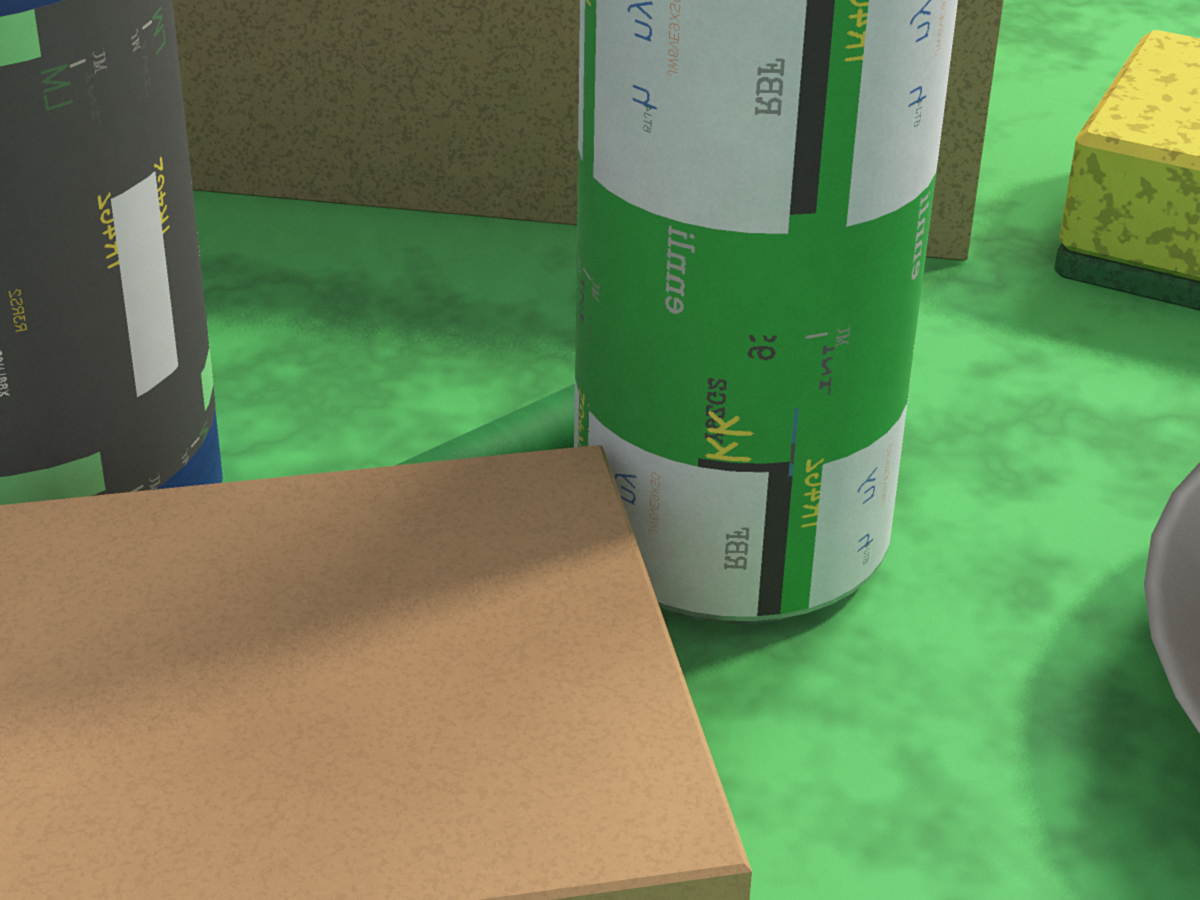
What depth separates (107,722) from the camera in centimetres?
26.4

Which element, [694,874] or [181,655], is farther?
[181,655]

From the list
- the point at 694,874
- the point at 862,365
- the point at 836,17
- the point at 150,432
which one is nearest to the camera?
the point at 694,874

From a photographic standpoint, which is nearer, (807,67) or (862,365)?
(807,67)

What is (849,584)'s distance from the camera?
32.8cm

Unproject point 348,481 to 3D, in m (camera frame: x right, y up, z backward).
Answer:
(-0.038, -0.005, -0.308)

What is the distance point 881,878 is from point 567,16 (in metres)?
0.195

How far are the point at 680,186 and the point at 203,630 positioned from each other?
8.9 centimetres

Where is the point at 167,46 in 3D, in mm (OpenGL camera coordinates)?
(-64, 60, -305)

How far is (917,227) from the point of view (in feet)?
0.978

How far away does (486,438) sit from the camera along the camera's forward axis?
351 millimetres

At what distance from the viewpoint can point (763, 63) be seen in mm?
270

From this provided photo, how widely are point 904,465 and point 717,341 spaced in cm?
8.3

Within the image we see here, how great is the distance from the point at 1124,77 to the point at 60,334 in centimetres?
23.1

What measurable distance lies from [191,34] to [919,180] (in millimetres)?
189

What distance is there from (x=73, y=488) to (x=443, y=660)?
78mm

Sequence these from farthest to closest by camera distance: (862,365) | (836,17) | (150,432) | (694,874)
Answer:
(150,432) → (862,365) → (836,17) → (694,874)

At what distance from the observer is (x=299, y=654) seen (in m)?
0.276

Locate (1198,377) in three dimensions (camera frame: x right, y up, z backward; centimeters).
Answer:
(11.4, 1.4, -39.2)

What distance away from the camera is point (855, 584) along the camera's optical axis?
0.330 meters

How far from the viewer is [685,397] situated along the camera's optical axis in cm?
30.2

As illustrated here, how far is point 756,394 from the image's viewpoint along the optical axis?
29.9 cm
